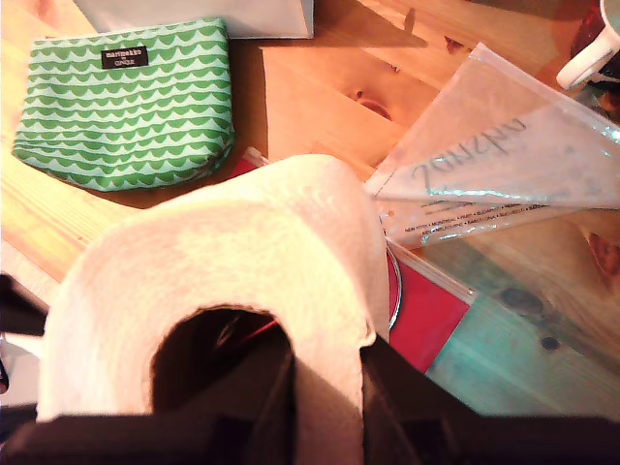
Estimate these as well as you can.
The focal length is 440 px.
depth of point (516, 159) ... 39.0cm.
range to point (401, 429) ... 7.4cm.
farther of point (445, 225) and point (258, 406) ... Point (445, 225).
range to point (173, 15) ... 42.0cm.
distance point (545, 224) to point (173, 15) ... 39.2cm.
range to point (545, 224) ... 38.3cm.
